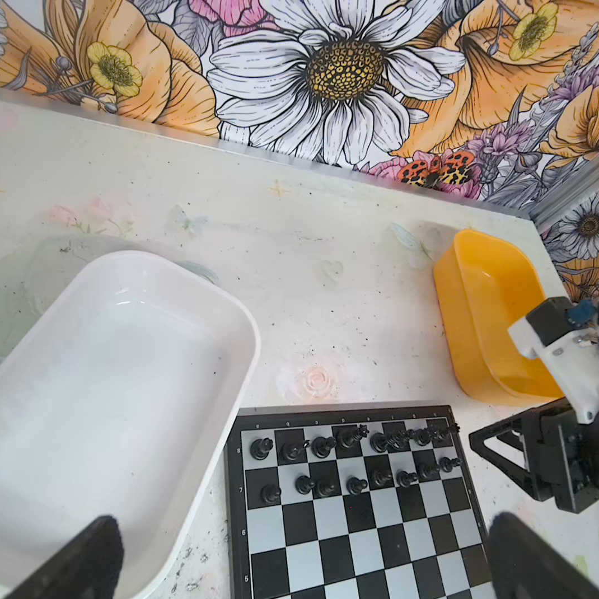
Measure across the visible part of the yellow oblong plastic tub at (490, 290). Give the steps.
Actual size ≈ 25.6 cm
Edges: (478, 231), (513, 404)
Size in the image = √((513 - 478)² + (404 - 231)²) = 177 px
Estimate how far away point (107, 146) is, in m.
0.462
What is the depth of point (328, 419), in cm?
40.2
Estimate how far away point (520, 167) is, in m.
0.723
